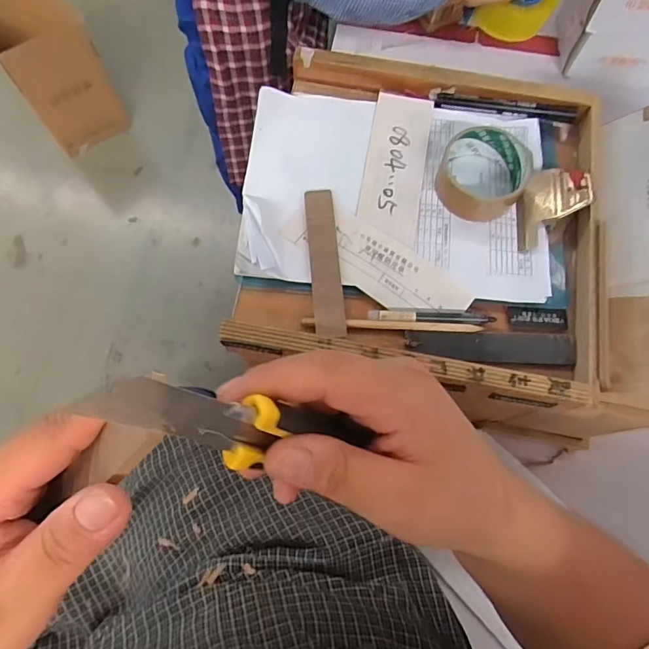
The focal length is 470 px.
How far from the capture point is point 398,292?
0.447 meters

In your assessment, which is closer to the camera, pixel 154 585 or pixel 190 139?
pixel 154 585

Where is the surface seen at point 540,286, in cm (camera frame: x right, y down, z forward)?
(20.7, -3.7, 45.5)

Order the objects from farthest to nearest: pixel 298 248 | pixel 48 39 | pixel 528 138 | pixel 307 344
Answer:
pixel 48 39
pixel 528 138
pixel 298 248
pixel 307 344

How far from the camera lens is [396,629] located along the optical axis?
39.0 cm

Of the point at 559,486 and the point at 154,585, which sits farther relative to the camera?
the point at 559,486

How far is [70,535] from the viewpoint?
161 millimetres

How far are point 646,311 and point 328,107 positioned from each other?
14.52 inches

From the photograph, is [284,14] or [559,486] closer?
[284,14]

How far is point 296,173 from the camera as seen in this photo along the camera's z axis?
1.592 ft

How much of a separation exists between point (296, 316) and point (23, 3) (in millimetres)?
1524

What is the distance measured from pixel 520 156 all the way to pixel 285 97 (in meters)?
0.249

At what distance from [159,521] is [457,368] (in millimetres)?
349

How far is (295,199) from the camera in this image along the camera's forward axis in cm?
47.6

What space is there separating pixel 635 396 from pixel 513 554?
264mm

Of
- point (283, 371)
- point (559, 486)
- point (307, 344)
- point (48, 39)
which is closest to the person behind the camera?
point (283, 371)

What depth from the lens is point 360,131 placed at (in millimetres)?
505

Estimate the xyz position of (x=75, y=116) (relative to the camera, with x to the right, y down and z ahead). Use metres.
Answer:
(-0.827, -0.692, 1.574)

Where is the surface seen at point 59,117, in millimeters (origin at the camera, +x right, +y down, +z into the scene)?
(-870, -679, 1554)

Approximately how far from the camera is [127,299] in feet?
4.954

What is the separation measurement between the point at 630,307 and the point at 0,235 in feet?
5.880

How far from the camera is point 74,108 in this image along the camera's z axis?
1.561 metres

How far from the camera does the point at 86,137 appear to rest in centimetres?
162.3
